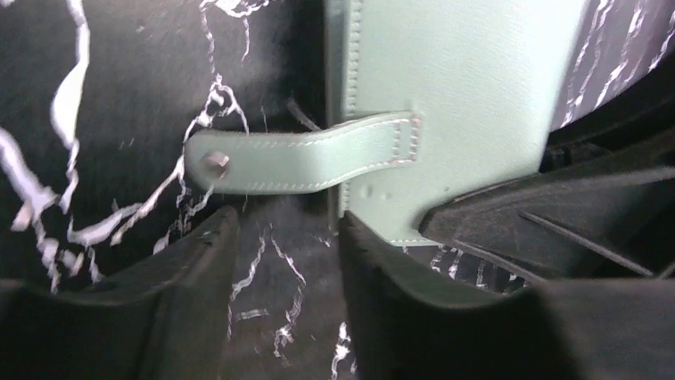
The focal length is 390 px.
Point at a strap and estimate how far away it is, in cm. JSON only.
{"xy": [304, 161], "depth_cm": 12.4}
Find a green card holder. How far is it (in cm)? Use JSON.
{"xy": [456, 77], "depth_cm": 12.2}
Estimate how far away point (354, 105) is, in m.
0.13
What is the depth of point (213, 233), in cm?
11.2
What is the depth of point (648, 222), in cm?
13.6
